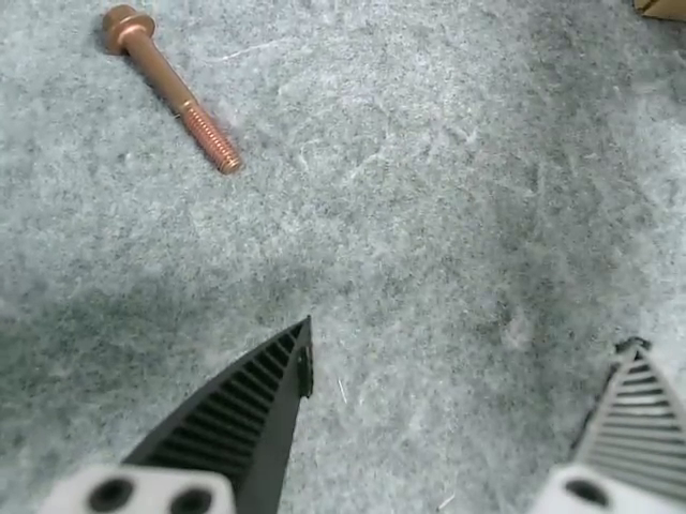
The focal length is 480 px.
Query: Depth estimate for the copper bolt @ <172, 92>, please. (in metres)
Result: approx. 0.189 m
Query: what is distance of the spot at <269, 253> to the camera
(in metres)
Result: approx. 0.189 m
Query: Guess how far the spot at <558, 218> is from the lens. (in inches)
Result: approx. 8.5 in
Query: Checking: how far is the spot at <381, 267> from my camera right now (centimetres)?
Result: approx. 19.6 cm
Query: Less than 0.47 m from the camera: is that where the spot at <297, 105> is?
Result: yes
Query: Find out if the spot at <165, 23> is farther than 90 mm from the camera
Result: yes
